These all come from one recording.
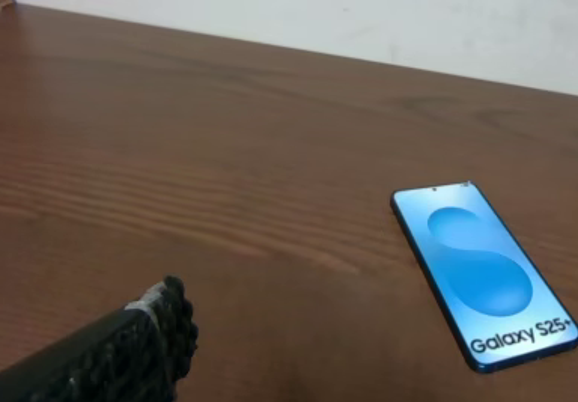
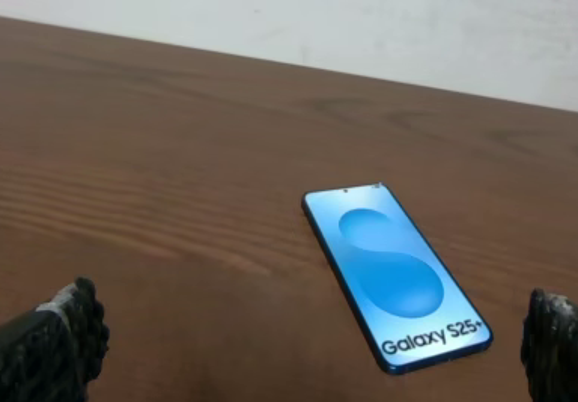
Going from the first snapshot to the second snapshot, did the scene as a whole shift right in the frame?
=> No
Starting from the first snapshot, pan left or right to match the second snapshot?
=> Right
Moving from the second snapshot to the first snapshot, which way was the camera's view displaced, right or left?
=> Left
